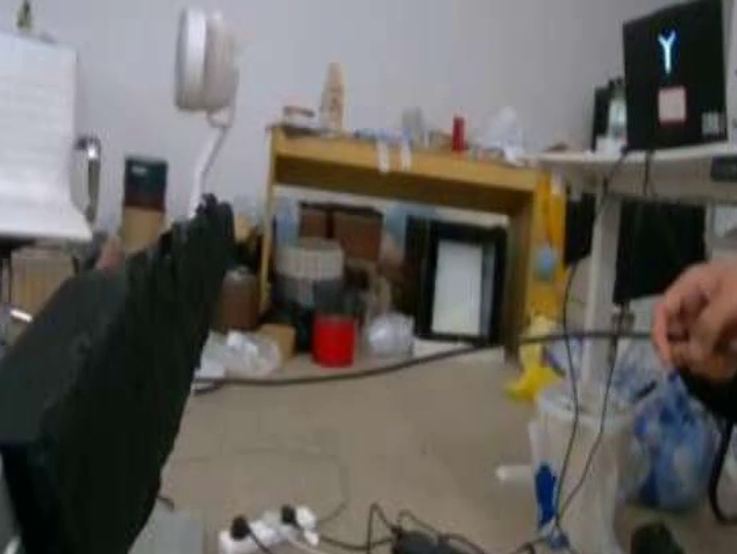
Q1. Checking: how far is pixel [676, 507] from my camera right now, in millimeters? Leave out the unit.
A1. 1868

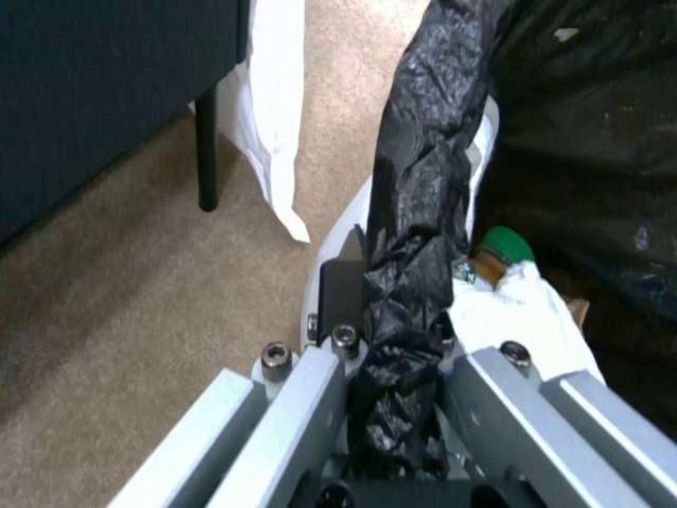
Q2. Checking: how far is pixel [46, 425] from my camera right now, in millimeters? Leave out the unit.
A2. 359

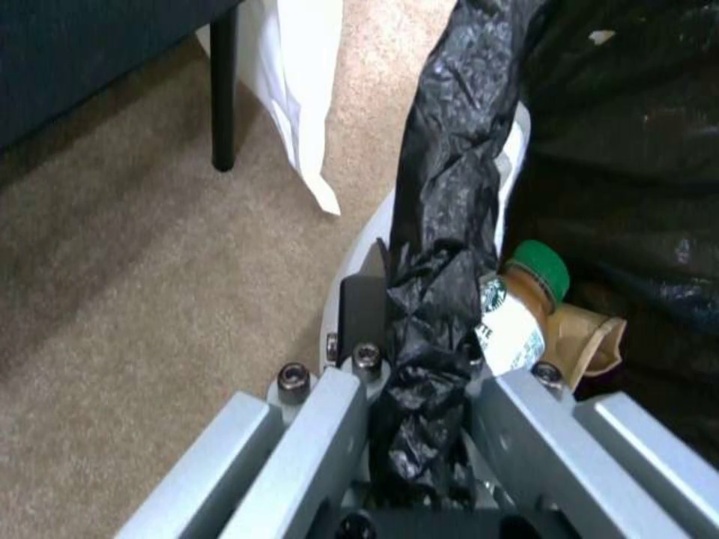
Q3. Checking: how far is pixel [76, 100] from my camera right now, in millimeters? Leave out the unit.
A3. 222

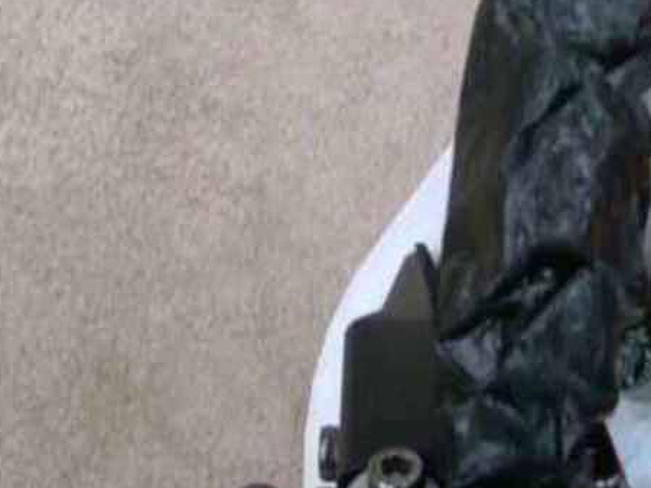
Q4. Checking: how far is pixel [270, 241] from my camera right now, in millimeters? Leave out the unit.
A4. 541

